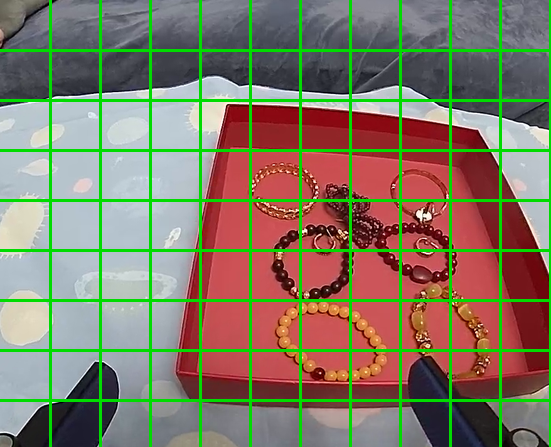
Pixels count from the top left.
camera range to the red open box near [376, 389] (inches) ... 7.0
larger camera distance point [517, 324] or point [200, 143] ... point [200, 143]
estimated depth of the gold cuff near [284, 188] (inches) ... 12.9
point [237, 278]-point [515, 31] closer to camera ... point [237, 278]
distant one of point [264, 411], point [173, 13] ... point [173, 13]
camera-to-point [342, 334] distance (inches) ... 9.4
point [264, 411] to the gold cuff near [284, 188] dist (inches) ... 7.3
